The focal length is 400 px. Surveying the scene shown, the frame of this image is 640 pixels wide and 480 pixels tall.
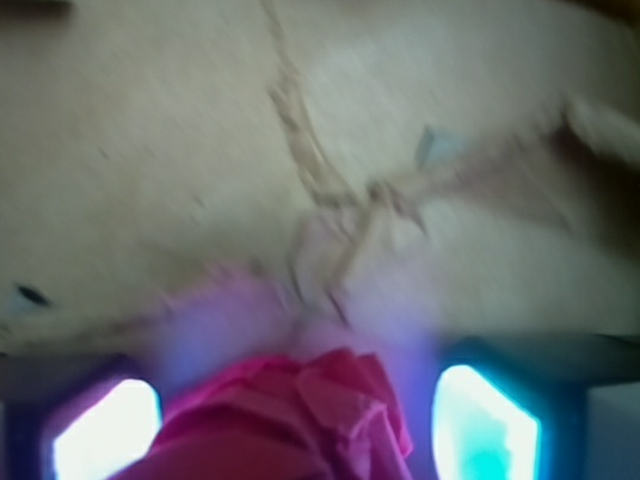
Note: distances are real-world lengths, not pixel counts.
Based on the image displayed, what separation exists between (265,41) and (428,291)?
5.4 cm

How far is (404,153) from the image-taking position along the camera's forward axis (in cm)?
7.2

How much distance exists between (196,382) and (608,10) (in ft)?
0.337

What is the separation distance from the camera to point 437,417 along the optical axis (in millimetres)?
68

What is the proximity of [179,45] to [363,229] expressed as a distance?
48 mm

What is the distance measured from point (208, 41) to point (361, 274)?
0.051m

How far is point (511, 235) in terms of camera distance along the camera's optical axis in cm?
7.1

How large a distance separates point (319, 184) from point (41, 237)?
0.053 meters

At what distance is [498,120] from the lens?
73 mm

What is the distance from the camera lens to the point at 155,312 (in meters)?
0.068

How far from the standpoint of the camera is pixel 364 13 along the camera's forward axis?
72mm

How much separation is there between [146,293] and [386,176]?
4.8 centimetres

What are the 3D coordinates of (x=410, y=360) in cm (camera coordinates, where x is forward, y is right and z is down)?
(6.9, 1.6, 2.1)

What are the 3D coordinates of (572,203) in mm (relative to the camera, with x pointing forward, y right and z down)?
(71, 45, -6)

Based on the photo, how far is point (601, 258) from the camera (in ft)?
0.232

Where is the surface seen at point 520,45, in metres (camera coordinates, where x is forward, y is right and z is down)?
(0.073, 0.037, -0.035)

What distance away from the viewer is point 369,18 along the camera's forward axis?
72 millimetres

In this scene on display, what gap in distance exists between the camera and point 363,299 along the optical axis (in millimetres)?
70
